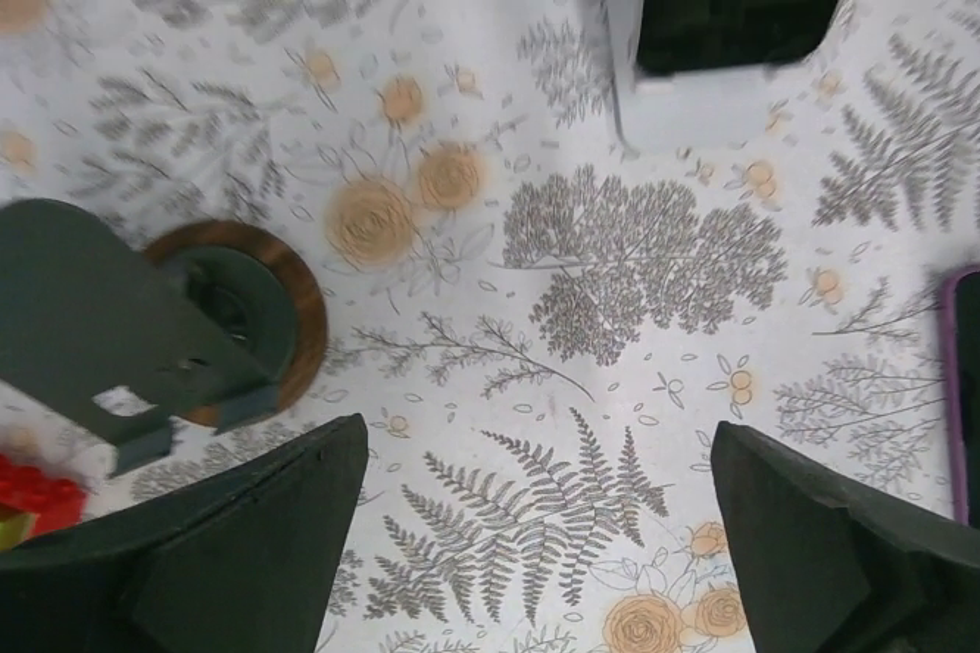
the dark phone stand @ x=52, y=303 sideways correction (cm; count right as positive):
-14.4
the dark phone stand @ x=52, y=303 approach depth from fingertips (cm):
5.1
